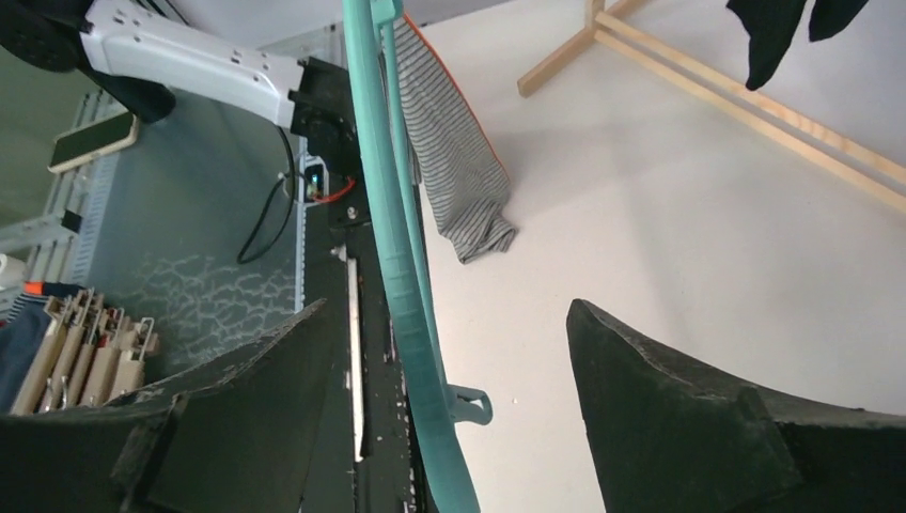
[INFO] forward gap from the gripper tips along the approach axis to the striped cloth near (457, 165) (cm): 27.9
